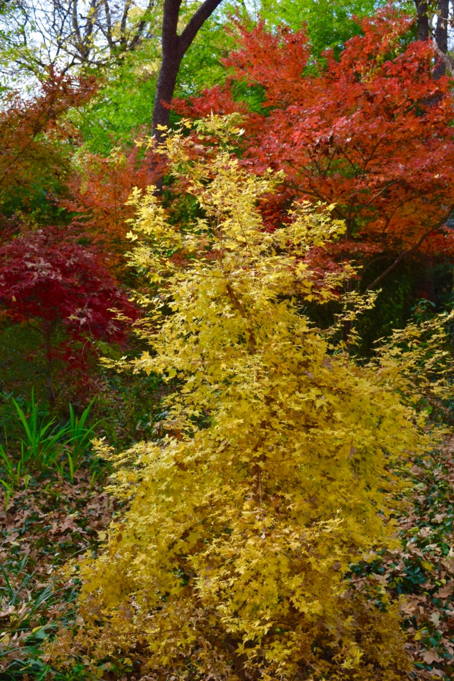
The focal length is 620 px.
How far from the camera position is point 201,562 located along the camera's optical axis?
2.85m

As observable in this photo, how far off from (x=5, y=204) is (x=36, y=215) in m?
0.53

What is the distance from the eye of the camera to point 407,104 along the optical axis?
7.11 metres

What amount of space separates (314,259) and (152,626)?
4.71 metres

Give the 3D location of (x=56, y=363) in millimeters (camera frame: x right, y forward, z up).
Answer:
(-2288, 8320, -306)

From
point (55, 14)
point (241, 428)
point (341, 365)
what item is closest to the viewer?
point (241, 428)

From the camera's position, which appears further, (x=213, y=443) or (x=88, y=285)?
(x=88, y=285)

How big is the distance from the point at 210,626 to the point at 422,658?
1.46 meters

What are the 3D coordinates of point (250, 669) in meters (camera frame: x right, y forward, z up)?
(0.12, 3.12, -1.66)

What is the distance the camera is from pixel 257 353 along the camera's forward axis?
3045mm

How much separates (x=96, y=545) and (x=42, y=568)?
1.82ft

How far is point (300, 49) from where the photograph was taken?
7645 mm

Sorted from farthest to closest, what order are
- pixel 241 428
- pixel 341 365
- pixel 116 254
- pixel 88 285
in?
1. pixel 116 254
2. pixel 88 285
3. pixel 341 365
4. pixel 241 428

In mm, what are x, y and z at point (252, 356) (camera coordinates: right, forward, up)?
(127, 3080, -77)

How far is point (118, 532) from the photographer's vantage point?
328 centimetres

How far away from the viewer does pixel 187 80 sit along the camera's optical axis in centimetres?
1205

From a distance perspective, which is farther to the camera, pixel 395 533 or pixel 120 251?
pixel 120 251

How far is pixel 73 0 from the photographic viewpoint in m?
17.7

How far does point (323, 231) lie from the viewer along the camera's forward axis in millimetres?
3203

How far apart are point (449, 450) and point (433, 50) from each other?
5378 millimetres

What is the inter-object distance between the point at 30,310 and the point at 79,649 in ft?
13.0

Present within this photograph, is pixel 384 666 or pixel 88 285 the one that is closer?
pixel 384 666

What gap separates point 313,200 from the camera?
25.3ft
